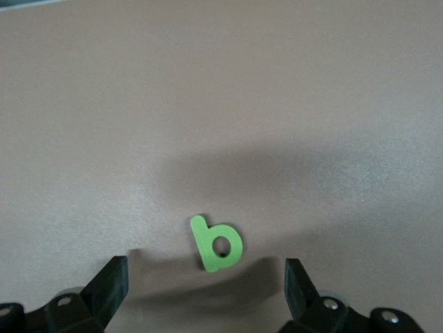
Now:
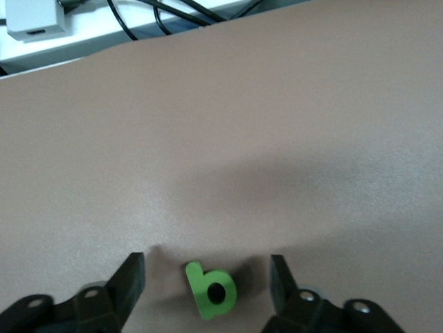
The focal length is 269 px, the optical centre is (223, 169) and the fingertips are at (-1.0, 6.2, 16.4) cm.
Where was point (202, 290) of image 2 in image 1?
[207, 243]
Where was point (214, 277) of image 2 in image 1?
[220, 230]
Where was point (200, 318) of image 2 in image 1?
[204, 272]
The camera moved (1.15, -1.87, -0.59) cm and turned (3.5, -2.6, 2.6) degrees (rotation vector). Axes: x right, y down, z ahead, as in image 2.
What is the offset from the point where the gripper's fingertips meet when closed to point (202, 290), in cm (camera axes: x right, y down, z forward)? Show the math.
Match in image 1: (207, 243)
Lens distortion: small
With the camera's turn undone = (207, 243) rotated by (-3.5, 2.6, -2.6) degrees = (223, 261)
Shift in y = 261 - 290 = -29 px
Pixels from centre = 261 - 169 = 92 px
Depth = (focal length · move down - pixels from centre · move ahead) / shift = (269 · (-1.87) - 92 · (-0.59)) / (-29) = (-503.03 - (-54.28)) / (-29) = -448.75 / (-29) = 15.5 cm
Right of the camera = (x - centre x) · depth / focal length = (202 - 223) · 15.5 / 269 = -1.2 cm
Down from the camera = (y - centre y) · depth / focal length = (290 - 169) · 15.5 / 269 = 7.0 cm
Offset = (right, down, depth) - fingertips = (-1.2, 7.0, 15.5) - (-1.0, 6.2, 16.4) = (-0.2, 0.8, -0.9) cm
Is that point where the fingertips would close? yes
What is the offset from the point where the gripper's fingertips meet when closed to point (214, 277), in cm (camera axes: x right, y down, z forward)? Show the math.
Match in image 1: (220, 230)
Lens distortion: small
With the camera's turn undone = (220, 230) rotated by (-3.5, 2.6, -2.6) degrees = (235, 247)
Shift in y = 247 - 277 = -30 px
Pixels from centre = 247 - 169 = 78 px
Depth = (focal length · move down - pixels from centre · move ahead) / shift = (269 · (-1.87) - 78 · (-0.59)) / (-30) = (-503.03 - (-46.02)) / (-30) = -457.01 / (-30) = 15.2 cm
Right of the camera = (x - centre x) · depth / focal length = (214 - 223) · 15.2 / 269 = -0.5 cm
Down from the camera = (y - centre y) · depth / focal length = (277 - 169) · 15.2 / 269 = 6.1 cm
Offset = (right, down, depth) - fingertips = (-0.5, 6.1, 15.2) - (-1.0, 6.2, 16.4) = (0.5, -0.1, -1.2) cm
Is that point where the fingertips would close? yes
